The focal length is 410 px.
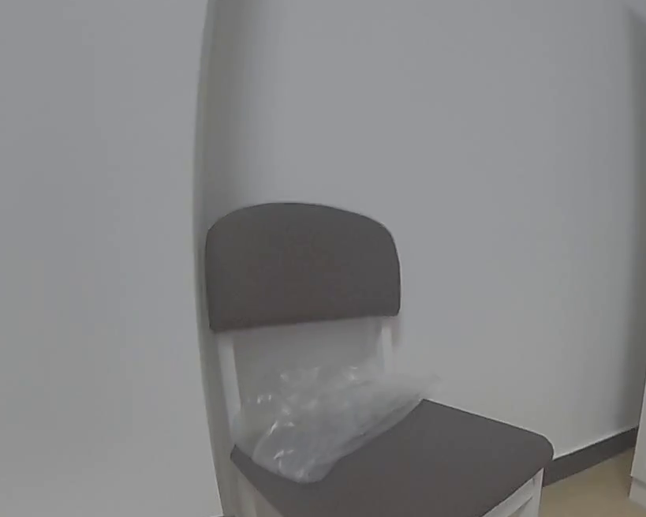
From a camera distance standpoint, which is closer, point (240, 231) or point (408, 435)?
point (408, 435)

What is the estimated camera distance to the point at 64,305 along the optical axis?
18.52 inches

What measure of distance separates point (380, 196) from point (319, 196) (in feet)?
0.430

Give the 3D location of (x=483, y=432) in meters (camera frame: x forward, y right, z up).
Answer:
(0.566, 0.246, -0.272)

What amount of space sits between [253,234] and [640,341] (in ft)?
4.273

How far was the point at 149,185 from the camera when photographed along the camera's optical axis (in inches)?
19.57

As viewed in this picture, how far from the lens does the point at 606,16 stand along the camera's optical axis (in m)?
1.042

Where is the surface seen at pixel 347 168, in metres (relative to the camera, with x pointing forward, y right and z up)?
(0.852, 0.047, 0.186)

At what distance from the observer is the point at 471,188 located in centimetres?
92.4

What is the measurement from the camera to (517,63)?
95.4 centimetres

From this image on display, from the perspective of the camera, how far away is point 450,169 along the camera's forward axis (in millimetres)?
910

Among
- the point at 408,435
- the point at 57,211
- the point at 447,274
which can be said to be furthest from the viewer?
the point at 447,274

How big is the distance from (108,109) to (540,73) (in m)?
1.018

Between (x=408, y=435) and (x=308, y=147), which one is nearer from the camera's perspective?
(x=408, y=435)

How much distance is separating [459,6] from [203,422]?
3.427 feet

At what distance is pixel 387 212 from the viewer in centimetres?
87.3

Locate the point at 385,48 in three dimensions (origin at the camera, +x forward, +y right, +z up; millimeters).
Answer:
(867, 119, 468)

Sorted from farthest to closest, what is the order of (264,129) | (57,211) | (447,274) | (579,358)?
(579,358) > (447,274) > (264,129) > (57,211)

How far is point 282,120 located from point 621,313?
114.1cm

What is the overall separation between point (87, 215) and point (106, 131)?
0.102m

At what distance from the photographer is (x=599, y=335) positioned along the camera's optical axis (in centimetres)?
104.9

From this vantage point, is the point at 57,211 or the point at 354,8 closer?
the point at 57,211

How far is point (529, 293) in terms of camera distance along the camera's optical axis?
3.193ft
